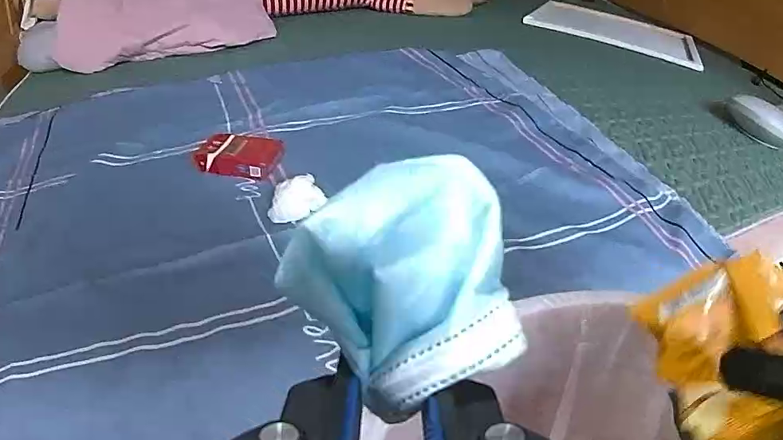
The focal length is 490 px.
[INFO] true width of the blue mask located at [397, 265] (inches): 1.7
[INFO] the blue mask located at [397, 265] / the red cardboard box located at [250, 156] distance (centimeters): 47.2
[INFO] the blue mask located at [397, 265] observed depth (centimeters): 9.6
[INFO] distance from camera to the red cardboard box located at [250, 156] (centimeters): 53.4
